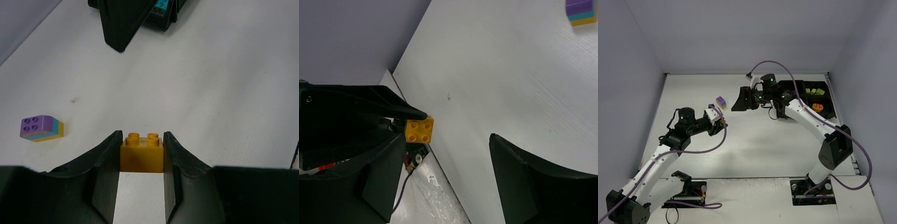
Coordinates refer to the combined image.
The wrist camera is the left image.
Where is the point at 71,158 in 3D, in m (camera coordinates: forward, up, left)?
(0.365, -0.089, 0.153)

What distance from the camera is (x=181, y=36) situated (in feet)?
1.460

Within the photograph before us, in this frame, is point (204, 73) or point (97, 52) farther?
point (97, 52)

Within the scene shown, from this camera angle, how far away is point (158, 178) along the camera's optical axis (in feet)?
1.088

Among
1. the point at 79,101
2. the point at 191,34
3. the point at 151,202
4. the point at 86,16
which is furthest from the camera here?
the point at 86,16

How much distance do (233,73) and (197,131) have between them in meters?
0.153

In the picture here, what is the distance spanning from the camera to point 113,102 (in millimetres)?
401

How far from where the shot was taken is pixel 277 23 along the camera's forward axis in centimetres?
42.4

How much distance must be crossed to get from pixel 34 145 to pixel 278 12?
0.638 metres

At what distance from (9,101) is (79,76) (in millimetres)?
181

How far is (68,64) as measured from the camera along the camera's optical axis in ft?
1.502

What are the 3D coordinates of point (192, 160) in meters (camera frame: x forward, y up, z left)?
(0.088, -0.022, -0.021)

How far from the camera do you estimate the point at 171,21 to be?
1.494 feet

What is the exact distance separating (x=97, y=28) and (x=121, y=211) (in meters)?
0.447

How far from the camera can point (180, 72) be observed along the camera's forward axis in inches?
16.04

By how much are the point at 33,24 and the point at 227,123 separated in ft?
1.968

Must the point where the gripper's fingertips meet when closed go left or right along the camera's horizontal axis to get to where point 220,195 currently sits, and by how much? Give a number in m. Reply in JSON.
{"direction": "right", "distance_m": 0.020}

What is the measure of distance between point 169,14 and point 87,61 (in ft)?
0.735

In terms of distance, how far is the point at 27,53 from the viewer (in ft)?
1.607

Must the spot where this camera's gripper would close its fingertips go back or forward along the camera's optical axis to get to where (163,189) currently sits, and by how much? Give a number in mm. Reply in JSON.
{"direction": "forward", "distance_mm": 174}

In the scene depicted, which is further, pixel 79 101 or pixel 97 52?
pixel 97 52

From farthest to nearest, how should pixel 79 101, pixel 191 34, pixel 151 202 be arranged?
pixel 191 34 → pixel 79 101 → pixel 151 202

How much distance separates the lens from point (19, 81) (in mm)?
457

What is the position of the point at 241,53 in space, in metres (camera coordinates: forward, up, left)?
(0.406, 0.138, -0.211)

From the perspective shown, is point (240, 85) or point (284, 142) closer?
point (284, 142)

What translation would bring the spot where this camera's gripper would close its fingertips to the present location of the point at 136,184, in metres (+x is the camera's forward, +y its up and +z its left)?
(0.183, -0.110, 0.014)

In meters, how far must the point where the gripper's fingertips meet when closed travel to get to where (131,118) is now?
0.234
